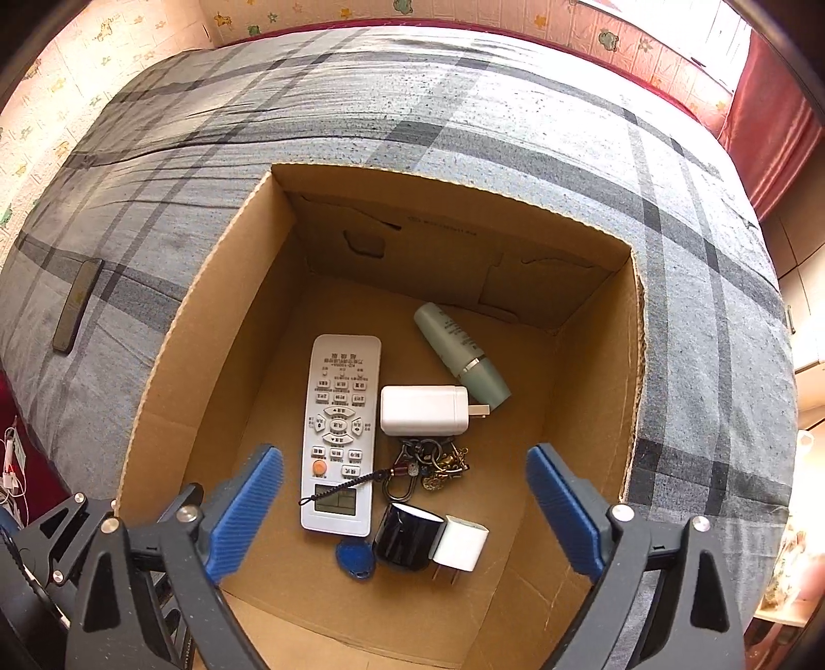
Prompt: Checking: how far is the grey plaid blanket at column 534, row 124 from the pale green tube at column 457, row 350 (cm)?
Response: 36.6 cm or so.

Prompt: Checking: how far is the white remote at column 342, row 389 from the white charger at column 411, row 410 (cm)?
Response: 5.1 cm or so.

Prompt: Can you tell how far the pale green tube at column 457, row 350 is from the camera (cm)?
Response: About 20.8 cm.

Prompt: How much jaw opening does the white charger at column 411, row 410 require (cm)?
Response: Close to 2.9 cm.

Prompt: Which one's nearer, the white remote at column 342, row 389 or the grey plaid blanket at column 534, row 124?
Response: The white remote.

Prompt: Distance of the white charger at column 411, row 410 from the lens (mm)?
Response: The white charger at column 411, row 410 sits about 176 mm away.

